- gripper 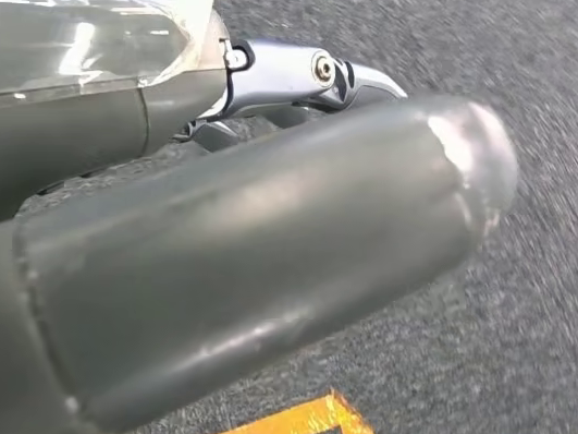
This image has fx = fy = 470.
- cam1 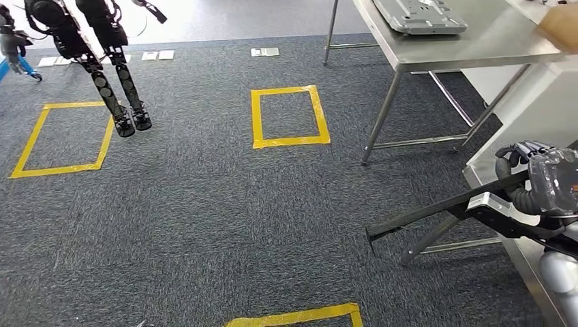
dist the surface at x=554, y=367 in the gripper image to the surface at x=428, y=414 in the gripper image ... 0.20 m.
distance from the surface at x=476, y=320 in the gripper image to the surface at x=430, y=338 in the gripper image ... 0.08 m.
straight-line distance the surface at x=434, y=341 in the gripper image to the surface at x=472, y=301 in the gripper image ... 0.09 m.
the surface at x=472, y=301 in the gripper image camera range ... 0.67 m.
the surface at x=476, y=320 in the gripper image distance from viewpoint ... 0.66 m.
